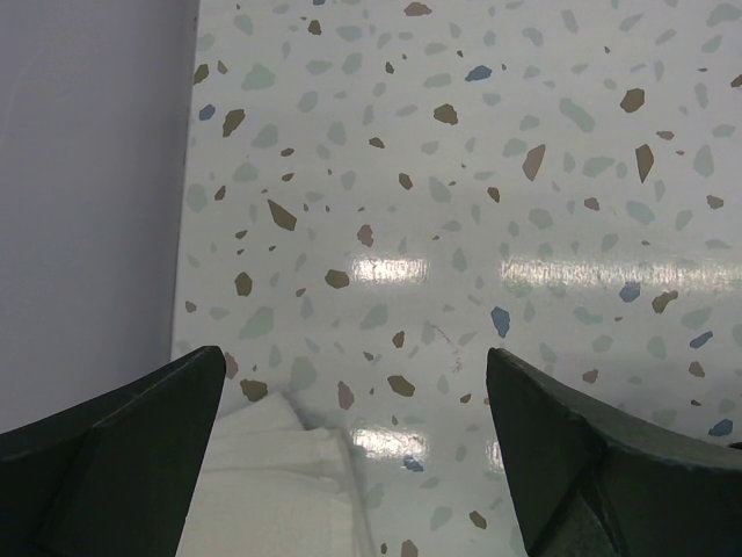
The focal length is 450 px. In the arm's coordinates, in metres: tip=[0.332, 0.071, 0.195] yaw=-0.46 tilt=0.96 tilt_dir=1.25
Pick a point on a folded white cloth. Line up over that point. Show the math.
Folded white cloth: pixel (278, 464)
Spot straight below the gripper: (413, 341)
Offset right in the image ≈ -0.091 m
Offset up in the image ≈ -0.085 m
Image right, in the arm's axes = (cos(yaw), sin(yaw)) = (cos(-0.46), sin(-0.46)) = (0.896, -0.444)
Image up, in the arm's axes = (-sin(yaw), cos(yaw)) = (0.444, 0.896)
Move = offset right × image right + offset up × image up = -0.091 × (0.896, -0.444) + (-0.085) × (0.444, 0.896) = (-0.119, -0.036) m
New position = tip + move = (0.332, 0.071) + (-0.119, -0.036) = (0.213, 0.035) m
Length of the move = √((-0.119)² + (-0.036)²) = 0.124 m
Lined up before the move (within 0.02 m)? 0.124 ≥ 0.02, so no
